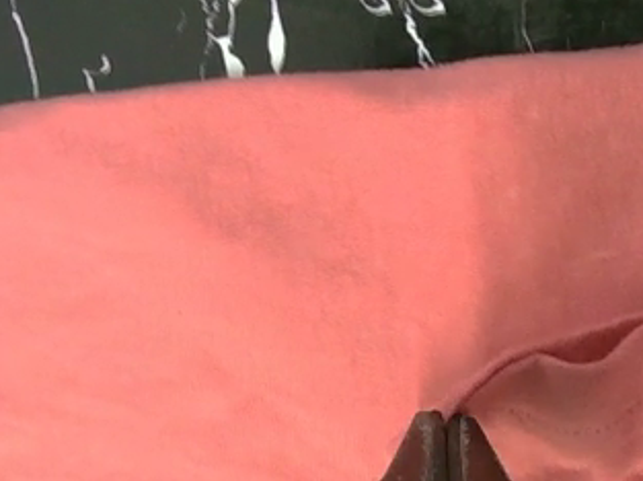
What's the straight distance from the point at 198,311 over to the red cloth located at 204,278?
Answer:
0.4 inches
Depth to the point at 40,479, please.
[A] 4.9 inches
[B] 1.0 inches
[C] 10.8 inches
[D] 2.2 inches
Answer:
C
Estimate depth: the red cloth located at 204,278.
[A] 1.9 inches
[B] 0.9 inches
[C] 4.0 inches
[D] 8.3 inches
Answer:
D
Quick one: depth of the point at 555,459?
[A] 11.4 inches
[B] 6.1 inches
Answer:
B
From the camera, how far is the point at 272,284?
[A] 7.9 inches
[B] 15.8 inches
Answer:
A
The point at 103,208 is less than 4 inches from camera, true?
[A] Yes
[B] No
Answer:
B
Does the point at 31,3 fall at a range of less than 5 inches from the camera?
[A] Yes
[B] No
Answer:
B
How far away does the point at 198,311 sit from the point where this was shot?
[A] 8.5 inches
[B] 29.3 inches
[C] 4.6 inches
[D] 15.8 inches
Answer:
A
